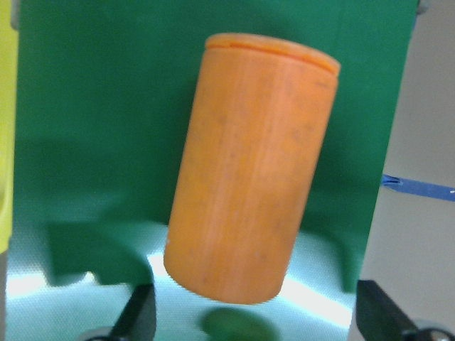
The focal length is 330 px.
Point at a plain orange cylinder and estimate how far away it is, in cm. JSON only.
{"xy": [252, 171], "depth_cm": 10.4}
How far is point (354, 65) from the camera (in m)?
0.136
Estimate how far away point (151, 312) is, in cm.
13.7
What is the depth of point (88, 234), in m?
0.131
